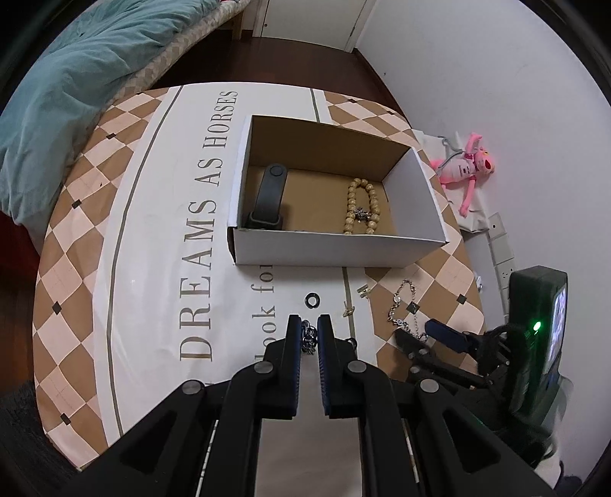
more distant: the open cardboard box @ [336, 250] or the spot at [478, 262] ... The spot at [478, 262].
distance camera to the pink plush toy @ [468, 163] ... 0.629 m.
measured depth of the spot at [166, 383] ... 0.146 m.
the spot at [163, 153] distance to camera ... 0.217 m.
sensor-to-spot at [282, 130] distance ... 0.197 m.
camera range to the spot at [427, 112] ... 0.892 m.
the spot at [488, 246] distance from viewpoint ... 0.659 m.
